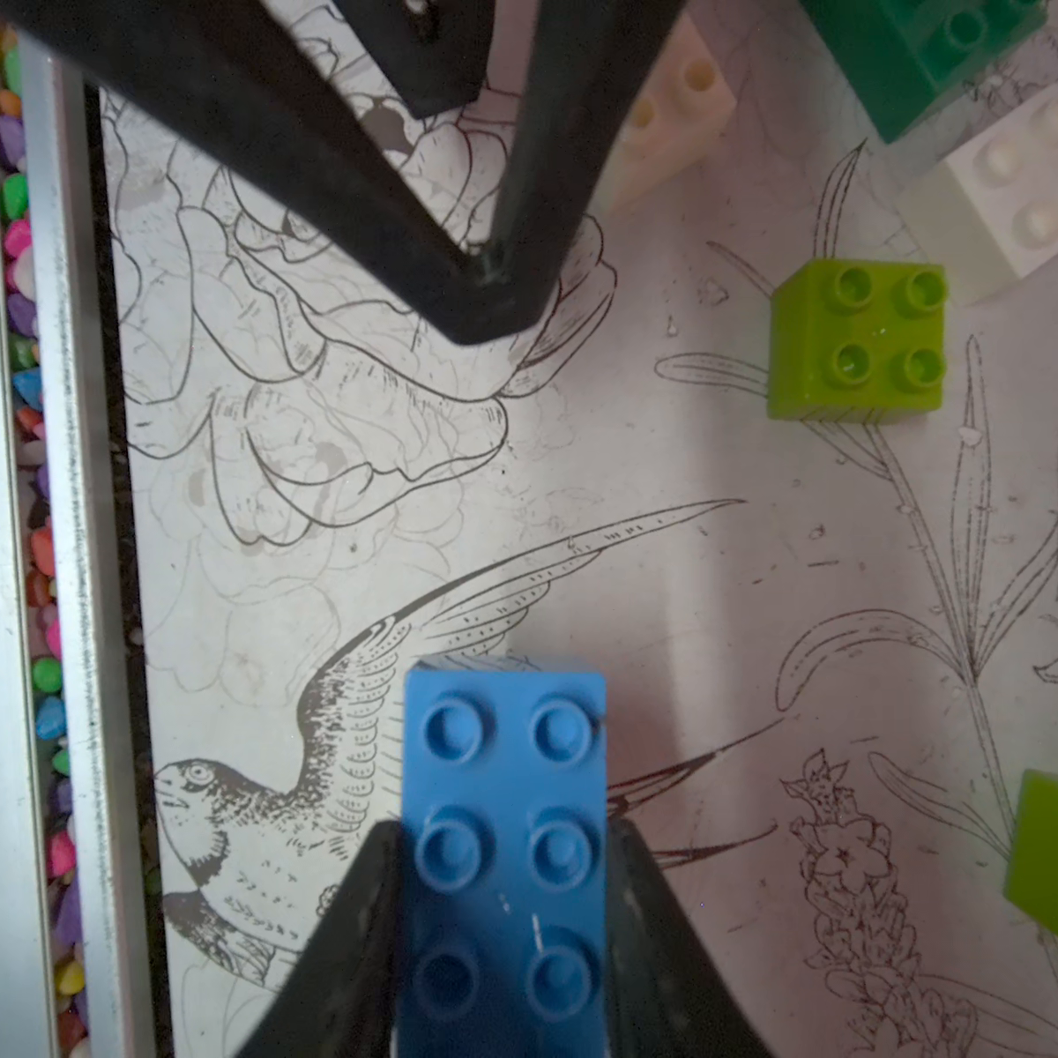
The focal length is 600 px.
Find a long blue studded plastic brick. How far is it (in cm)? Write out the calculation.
Pixel: (501, 967)
Opposite edges: (406, 860), (602, 860)
Apparent size = 602 - 406 = 196 px
Physical size ≈ 2.8 cm
Distance = focal length × physical size / apparent size = 600 × 2.8 / 196 = 8.6 cm
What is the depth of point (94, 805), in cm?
15.0
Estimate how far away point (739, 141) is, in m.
0.156
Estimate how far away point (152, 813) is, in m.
0.152
